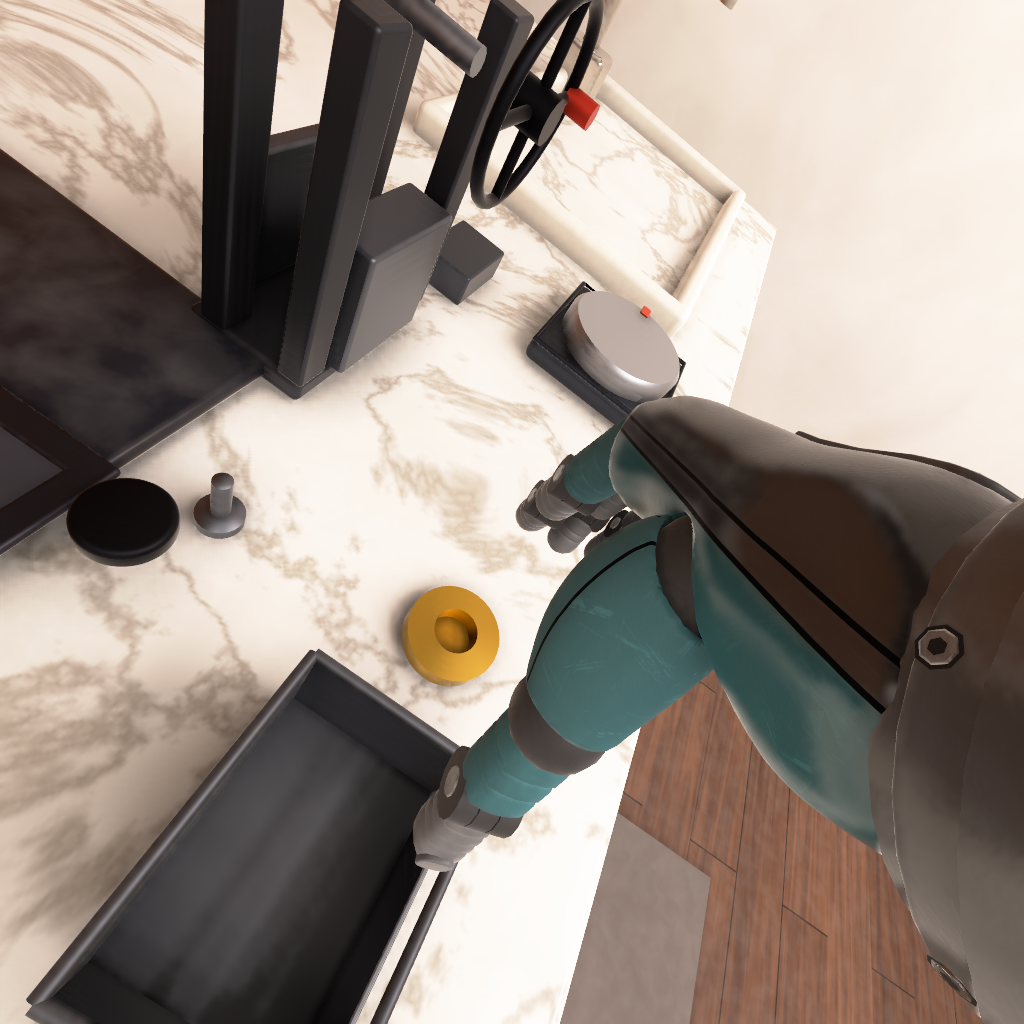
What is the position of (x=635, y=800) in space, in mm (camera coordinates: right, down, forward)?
(319, 744, 1371)

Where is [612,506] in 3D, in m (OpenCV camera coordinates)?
(0.038, -0.002, 0.202)

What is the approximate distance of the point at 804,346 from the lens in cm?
166.9

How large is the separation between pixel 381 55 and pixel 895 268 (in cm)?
170.2

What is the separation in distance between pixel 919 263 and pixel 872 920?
1.84 meters

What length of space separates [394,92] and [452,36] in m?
0.06

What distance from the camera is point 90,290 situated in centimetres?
36.7

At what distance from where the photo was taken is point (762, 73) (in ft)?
4.30

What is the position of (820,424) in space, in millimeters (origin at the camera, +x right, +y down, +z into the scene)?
(1048, -297, 1805)

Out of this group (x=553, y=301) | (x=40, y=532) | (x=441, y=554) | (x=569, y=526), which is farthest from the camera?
(x=553, y=301)

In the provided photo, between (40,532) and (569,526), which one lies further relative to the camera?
(40,532)

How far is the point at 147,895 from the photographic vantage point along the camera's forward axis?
24.5cm

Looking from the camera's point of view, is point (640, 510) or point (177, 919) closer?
point (640, 510)

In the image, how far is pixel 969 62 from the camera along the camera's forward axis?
3.822ft

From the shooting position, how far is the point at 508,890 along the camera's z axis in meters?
0.32

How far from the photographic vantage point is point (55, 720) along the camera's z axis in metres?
0.26

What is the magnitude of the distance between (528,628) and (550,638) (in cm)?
32.1

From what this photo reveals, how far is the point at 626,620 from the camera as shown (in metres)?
0.09

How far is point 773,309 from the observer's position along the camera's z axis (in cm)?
163.7

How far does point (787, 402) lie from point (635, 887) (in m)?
1.51

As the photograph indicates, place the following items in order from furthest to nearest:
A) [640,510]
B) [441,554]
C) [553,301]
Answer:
1. [553,301]
2. [441,554]
3. [640,510]

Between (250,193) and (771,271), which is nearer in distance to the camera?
(250,193)

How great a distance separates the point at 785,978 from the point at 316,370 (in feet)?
5.79
